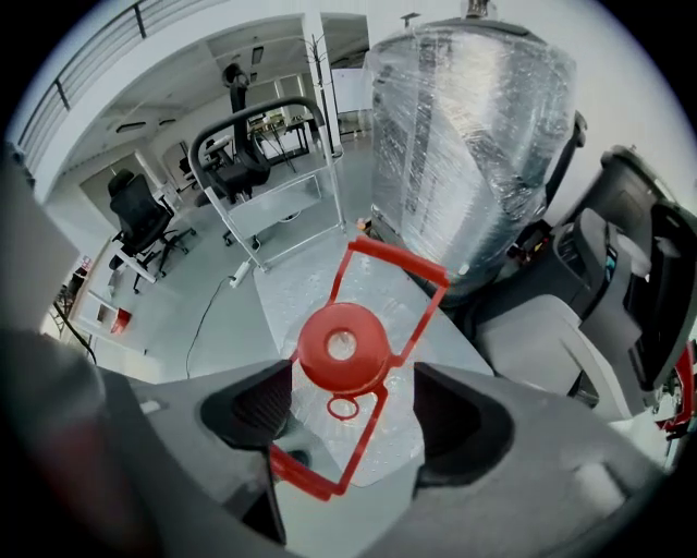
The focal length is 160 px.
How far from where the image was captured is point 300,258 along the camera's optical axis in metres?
0.840

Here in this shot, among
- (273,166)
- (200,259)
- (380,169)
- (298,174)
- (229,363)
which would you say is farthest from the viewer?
(273,166)

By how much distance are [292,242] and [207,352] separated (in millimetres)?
968

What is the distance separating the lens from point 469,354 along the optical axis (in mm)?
516

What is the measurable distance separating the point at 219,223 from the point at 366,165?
6.433 ft

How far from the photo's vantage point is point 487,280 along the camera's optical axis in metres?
0.650

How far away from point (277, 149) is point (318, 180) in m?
3.019

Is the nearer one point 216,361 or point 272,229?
point 216,361

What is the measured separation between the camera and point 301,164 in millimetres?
2184

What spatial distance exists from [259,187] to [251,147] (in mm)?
1260

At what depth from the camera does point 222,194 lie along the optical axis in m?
0.910

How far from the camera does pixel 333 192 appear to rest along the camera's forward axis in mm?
727

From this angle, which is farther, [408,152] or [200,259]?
[200,259]

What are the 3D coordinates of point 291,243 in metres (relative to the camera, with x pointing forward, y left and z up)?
(1.208, 0.431, 0.299)

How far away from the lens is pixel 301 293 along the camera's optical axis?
0.733 metres

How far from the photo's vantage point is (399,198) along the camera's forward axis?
2.021 feet

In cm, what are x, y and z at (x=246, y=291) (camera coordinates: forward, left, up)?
(101.8, 68.6, -6.1)
